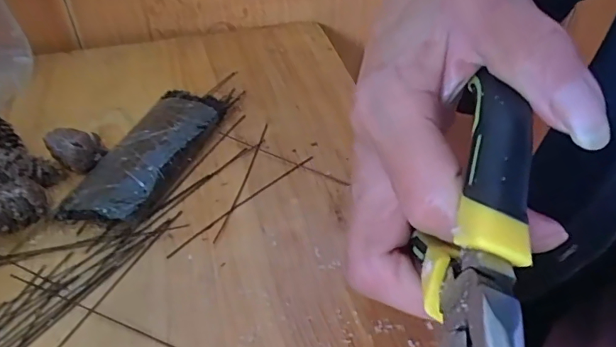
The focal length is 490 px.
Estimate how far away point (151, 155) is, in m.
0.265
